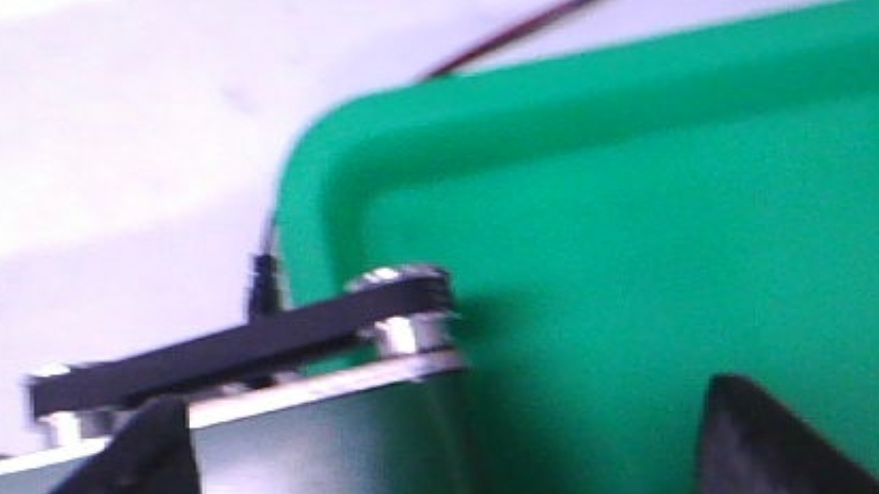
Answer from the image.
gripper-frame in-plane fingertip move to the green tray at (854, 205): Right: 12.8 cm, down: 5.4 cm.
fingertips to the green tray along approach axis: 21.4 cm.
